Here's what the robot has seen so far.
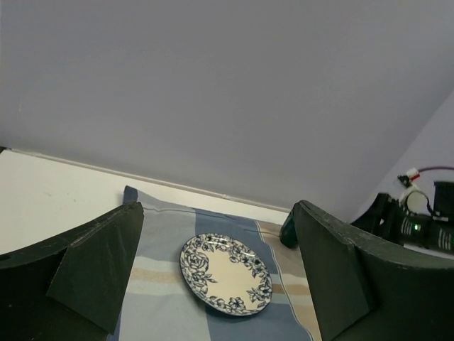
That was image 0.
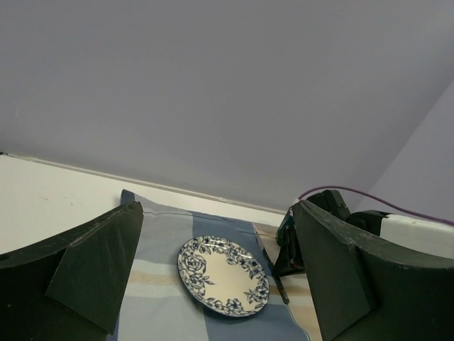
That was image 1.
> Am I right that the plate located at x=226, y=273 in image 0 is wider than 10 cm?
yes
